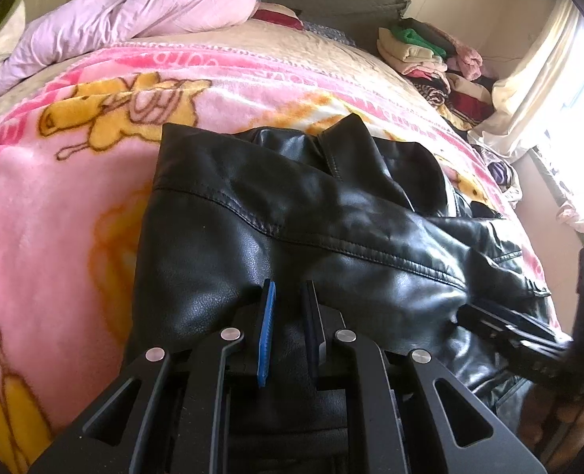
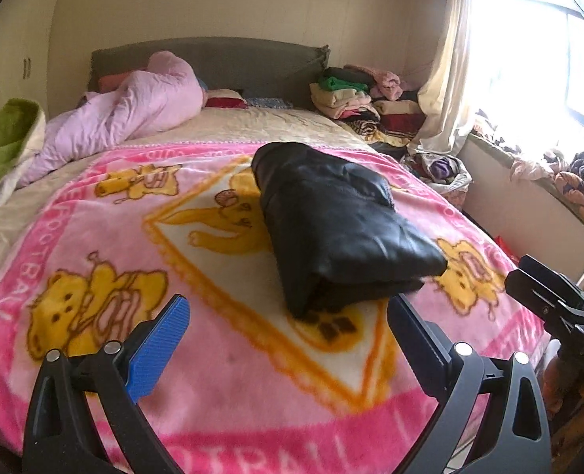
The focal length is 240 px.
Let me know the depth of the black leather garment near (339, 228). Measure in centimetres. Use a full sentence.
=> The black leather garment near (339, 228) appears at a camera distance of 25.2 centimeters.
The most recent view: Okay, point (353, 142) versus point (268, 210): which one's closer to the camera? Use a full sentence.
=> When point (353, 142) and point (268, 210) are compared by distance to the camera, the closer is point (268, 210).
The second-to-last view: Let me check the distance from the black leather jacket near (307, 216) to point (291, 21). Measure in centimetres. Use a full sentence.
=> The actual distance between the black leather jacket near (307, 216) and point (291, 21) is close to 143.4 centimeters.
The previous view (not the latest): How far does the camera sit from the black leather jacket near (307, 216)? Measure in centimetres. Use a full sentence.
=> Relative to the camera, the black leather jacket near (307, 216) sits at a depth of 12.4 centimeters.
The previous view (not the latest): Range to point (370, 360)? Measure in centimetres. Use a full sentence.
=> Looking through the camera, point (370, 360) is about 6.3 centimeters away.
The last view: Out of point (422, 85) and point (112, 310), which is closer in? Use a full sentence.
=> Comparing point (422, 85) and point (112, 310), the smaller distance from the camera belongs to point (112, 310).
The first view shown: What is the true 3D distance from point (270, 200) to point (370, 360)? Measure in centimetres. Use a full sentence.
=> The distance from point (270, 200) to point (370, 360) is 8.9 centimeters.
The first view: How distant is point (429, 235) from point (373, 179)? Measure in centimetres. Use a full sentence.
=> Between point (373, 179) and point (429, 235), the distance is 6.9 centimeters.
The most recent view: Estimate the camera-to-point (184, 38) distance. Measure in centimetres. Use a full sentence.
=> Point (184, 38) sits 138.4 centimeters from the camera.
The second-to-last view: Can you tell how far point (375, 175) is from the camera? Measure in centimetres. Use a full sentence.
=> Measured from the camera, point (375, 175) is 19.9 centimeters away.
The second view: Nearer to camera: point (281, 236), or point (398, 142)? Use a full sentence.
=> The nearer to the camera, of point (281, 236) and point (398, 142), is point (281, 236).
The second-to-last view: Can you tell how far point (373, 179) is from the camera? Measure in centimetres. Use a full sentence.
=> In camera coordinates, point (373, 179) has a depth of 19.7 centimeters.
